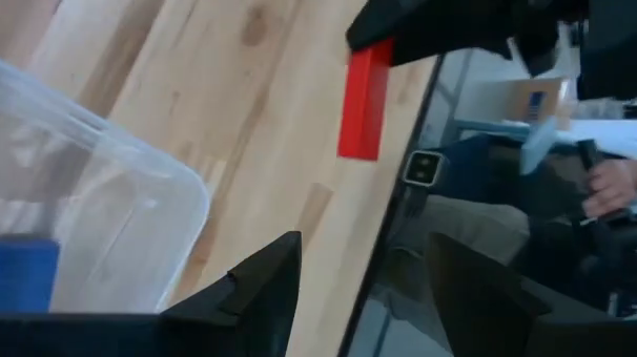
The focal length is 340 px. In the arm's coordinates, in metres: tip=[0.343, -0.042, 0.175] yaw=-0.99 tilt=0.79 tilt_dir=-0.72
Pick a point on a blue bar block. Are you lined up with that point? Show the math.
Blue bar block: pixel (28, 254)
Where the gripper would land, going straight down: (166, 186)
Error right in the image ≈ -0.079 m
Error up in the image ≈ -0.027 m
Image right, in the arm's axes = (cos(yaw), sin(yaw)) = (cos(-0.99), sin(-0.99)) = (0.549, -0.836)
Image up, in the arm's axes = (-sin(yaw), cos(yaw)) = (0.836, 0.549)
Move = error right × image right + error up × image up = -0.079 × (0.549, -0.836) + (-0.027) × (0.836, 0.549) = (-0.066, 0.051) m
New position = tip + move = (0.343, -0.042) + (-0.066, 0.051) = (0.277, 0.009) m
Distance to move = √((-0.066)² + 0.051²) = 0.083 m
Lined up (within 0.02 m)? 0.083 ≥ 0.02, so no
